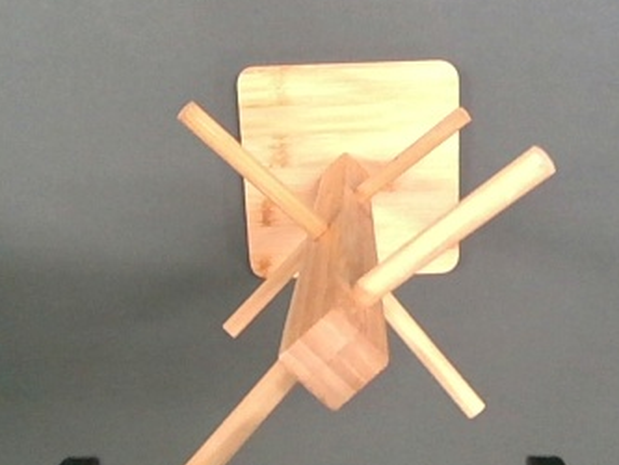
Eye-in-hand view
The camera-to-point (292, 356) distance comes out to 8.6 inches.
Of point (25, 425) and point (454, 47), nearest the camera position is point (454, 47).
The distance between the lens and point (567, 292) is 22.3 inches.
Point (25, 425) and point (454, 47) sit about 18.4 inches from each other.
